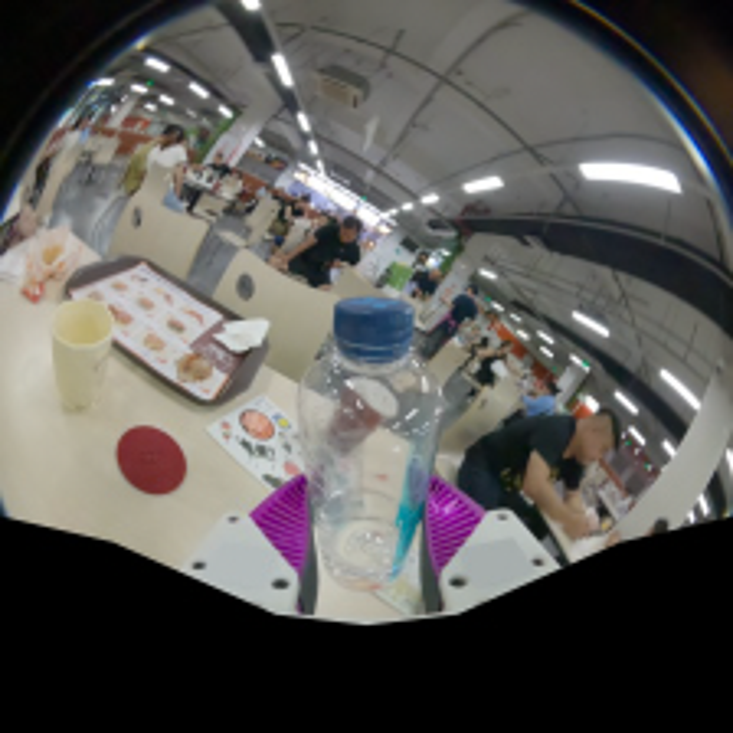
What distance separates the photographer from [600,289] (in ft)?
12.819

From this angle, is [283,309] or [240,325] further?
[283,309]

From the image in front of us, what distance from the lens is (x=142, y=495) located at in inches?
7.62

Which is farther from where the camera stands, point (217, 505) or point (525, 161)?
point (525, 161)

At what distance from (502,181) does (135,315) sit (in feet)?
12.732

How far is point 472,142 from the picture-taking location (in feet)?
10.323

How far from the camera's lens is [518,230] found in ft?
13.687

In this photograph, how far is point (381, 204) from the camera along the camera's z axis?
23.788 feet

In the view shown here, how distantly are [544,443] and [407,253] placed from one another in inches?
286.35

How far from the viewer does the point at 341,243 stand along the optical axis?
8.010ft

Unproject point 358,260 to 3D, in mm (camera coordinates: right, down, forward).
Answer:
(-92, -961, 2505)

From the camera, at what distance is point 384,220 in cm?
745.6

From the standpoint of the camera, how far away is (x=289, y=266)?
98.51 inches

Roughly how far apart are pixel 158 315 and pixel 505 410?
166.6 centimetres

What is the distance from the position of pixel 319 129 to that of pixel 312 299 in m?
7.396

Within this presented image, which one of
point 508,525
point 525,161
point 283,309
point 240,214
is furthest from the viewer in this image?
point 240,214

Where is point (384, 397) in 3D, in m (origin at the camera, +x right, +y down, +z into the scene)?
(0.005, 0.010, 0.085)

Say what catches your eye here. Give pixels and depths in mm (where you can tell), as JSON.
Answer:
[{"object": "tray", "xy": [155, 319], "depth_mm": 397}, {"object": "cup", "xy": [83, 355]}, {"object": "red coaster", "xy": [152, 459], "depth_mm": 234}, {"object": "pale table", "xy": [99, 492]}, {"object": "crowded canteen hall", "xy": [361, 247]}, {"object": "clear water bottle", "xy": [368, 433]}]
